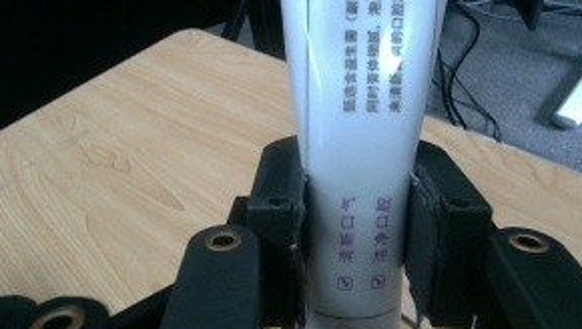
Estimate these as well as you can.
[INFO] the tube observed depth: 8 cm
